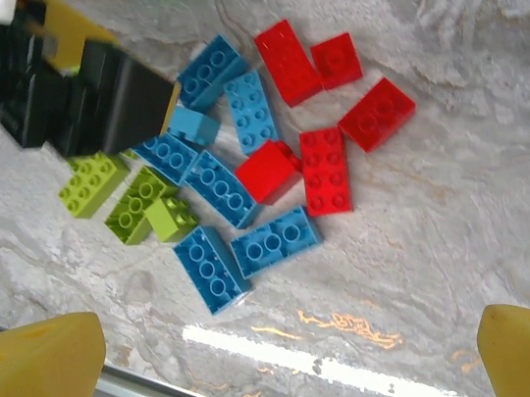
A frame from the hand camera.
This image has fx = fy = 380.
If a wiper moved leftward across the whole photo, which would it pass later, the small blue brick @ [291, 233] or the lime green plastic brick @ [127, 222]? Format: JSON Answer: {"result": "the lime green plastic brick"}
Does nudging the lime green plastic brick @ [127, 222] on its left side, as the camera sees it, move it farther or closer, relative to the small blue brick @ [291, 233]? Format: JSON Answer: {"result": "closer"}
